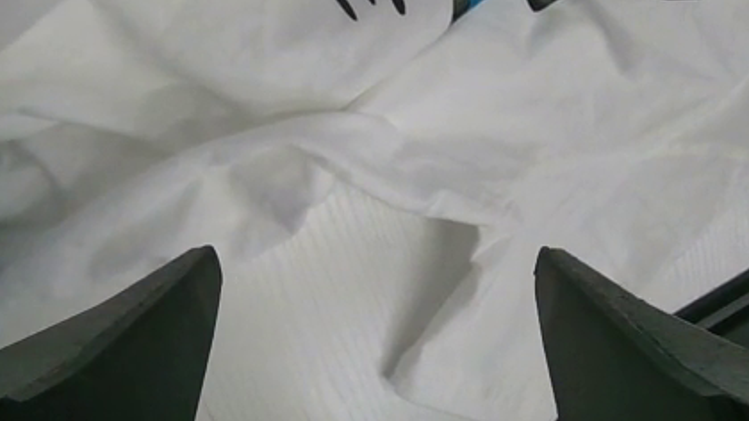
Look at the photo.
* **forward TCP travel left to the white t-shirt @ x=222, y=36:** 5.0 inches
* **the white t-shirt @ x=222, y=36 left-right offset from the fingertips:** Left: 2.3 inches
